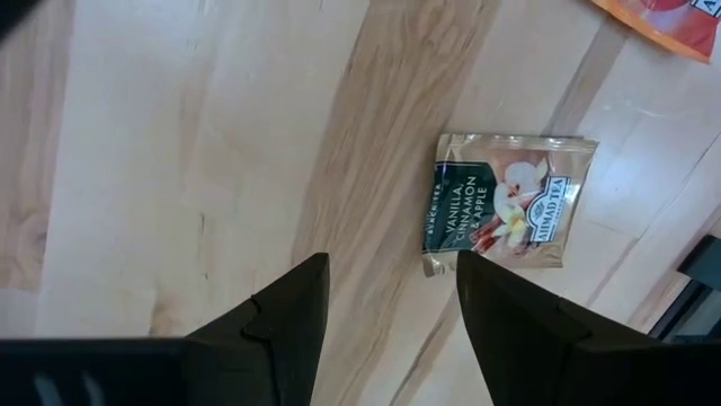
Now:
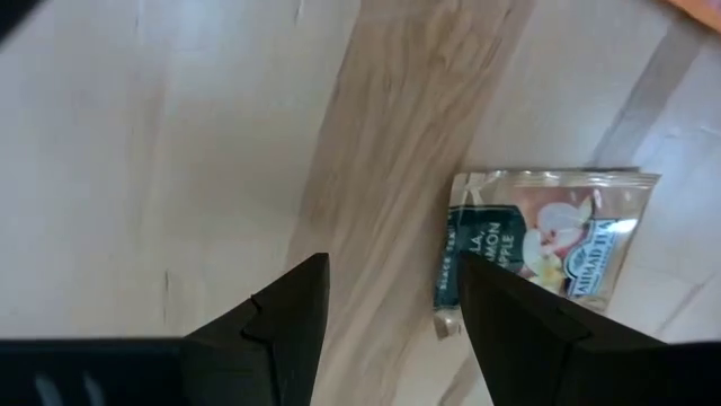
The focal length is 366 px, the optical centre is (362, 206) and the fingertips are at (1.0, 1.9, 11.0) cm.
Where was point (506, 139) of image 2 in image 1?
[481, 107]
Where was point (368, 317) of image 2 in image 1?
[369, 258]
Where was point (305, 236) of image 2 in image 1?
[320, 183]
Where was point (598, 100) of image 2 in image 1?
[550, 80]
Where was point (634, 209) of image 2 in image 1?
[580, 169]
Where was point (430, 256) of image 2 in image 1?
[420, 204]
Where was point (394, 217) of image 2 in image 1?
[392, 169]
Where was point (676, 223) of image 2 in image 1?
[614, 183]
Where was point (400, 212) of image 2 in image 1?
[397, 165]
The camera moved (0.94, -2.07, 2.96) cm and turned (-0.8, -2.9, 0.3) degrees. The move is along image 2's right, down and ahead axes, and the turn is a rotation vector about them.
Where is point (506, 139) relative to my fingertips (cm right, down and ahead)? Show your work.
Match in image 1: (481, 107)
Lens distortion: small
Without the rotation = (481, 107) rotated by (0.8, 2.9, -0.3) degrees = (502, 99)
Parallax in y = 99 − 139 = -40 px
Pixels from centre = 99 − 206 = -107 px
Depth = (focal length × move down − pixels from centre × move ahead) / parallax = (366 × (-2.07) − (-107) × 2.96) / (-40) = (-757.62 − (-316.72)) / (-40) = -440.9 / (-40) = 11.0 cm
Right of the camera = (x − centre x) × depth / focal length = (506 − 362) × 11.0 / 366 = 4.3 cm
Down from the camera = (y − centre y) × depth / focal length = (139 − 206) × 11.0 / 366 = -2.0 cm
From the fingertips = (right, down, depth) − fingertips = (4.3, -2.0, 11.0) − (1.0, 1.9, 11.0) = (3.3, -3.9, 0.0) cm
Would closing now pinch that exact spot? no
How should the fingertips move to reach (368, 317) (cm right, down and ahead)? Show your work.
Match in image 1: (369, 258)
Lens distortion: small
Without the rotation = (369, 258) rotated by (0.8, 2.9, -0.3) degrees = (388, 253)
Parallax in y = 253 − 317 = -64 px
Pixels from centre = 253 − 206 = 47 px
Depth = (focal length × move down − pixels from centre × move ahead) / parallax = (366 × (-2.07) − 47 × 2.96) / (-64) = (-757.62 − 139.12) / (-64) = -896.74 / (-64) = 14.0 cm
Right of the camera = (x − centre x) × depth / focal length = (368 − 362) × 14.0 / 366 = 0.2 cm
Down from the camera = (y − centre y) × depth / focal length = (317 − 206) × 14.0 / 366 = 4.2 cm
From the fingertips = (right, down, depth) − fingertips = (0.2, 4.2, 14.0) − (1.0, 1.9, 11.0) = (-0.8, 2.3, 3.0) cm
Would closing now pinch that exact spot? no
